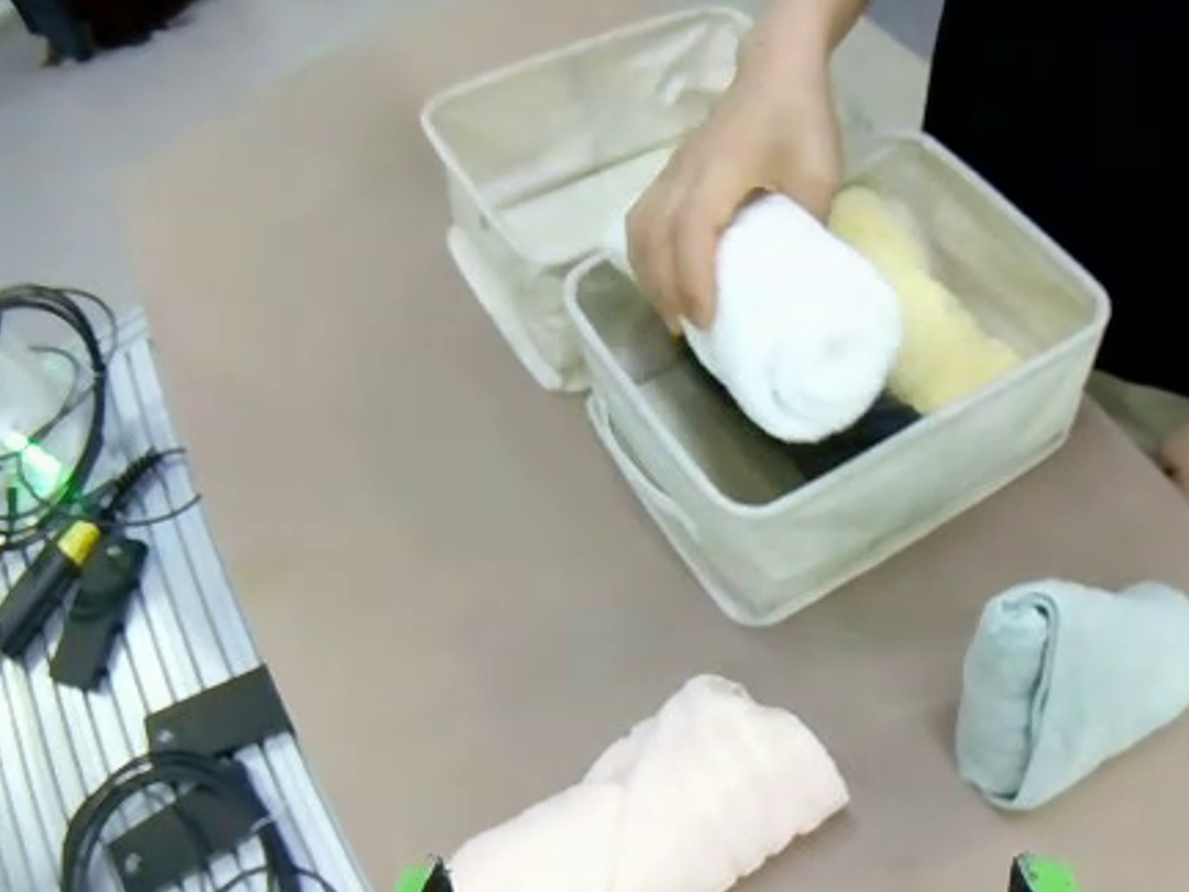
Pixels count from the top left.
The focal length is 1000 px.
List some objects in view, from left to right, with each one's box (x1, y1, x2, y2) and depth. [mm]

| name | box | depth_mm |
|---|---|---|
| white plastic bin | [421, 8, 749, 391] | 768 |
| white plastic bin | [564, 135, 1109, 625] | 534 |
| yellow rolled towel | [828, 187, 1021, 413] | 619 |

